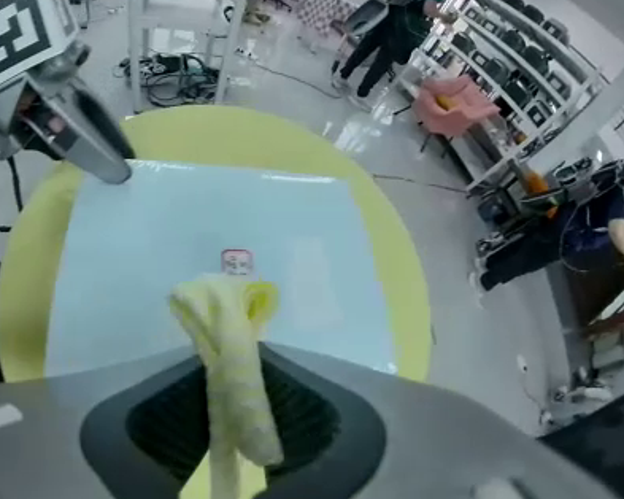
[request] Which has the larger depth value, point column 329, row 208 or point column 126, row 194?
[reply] Point column 329, row 208.
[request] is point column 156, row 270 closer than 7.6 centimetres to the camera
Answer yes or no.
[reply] No.
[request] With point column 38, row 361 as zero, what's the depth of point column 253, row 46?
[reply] 195.1 centimetres.
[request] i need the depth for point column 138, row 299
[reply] 15.5 centimetres.
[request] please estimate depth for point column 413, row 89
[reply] 324.1 centimetres.
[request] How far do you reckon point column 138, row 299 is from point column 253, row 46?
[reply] 299.7 centimetres.
